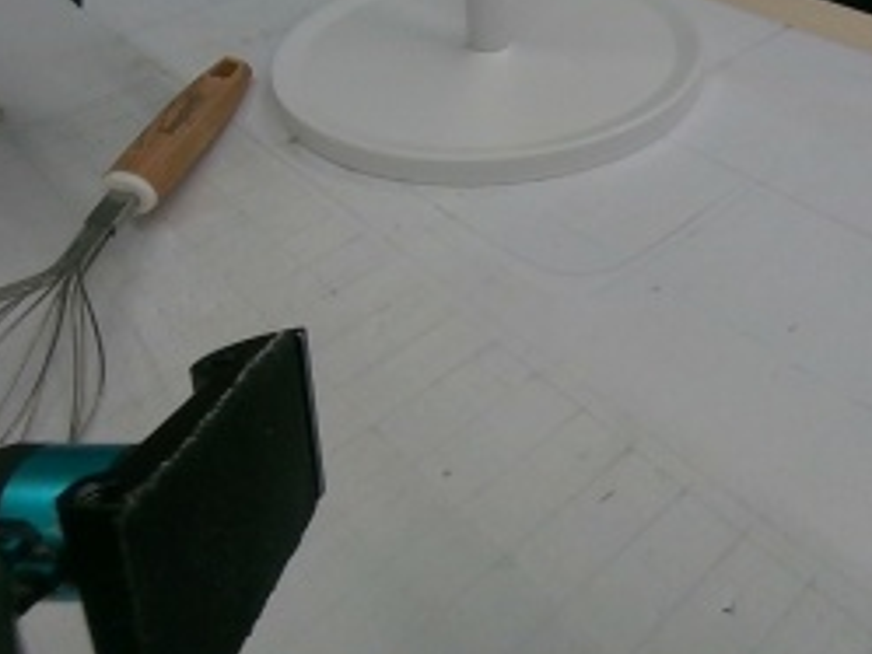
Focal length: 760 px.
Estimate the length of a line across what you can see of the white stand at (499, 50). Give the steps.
Real size ≈ 20.3 cm
Edge pixels: (278, 50), (698, 50)
Apparent size = 698 - 278 = 420 px
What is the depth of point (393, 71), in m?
0.355
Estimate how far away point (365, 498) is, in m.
0.203
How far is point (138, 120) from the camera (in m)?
0.349
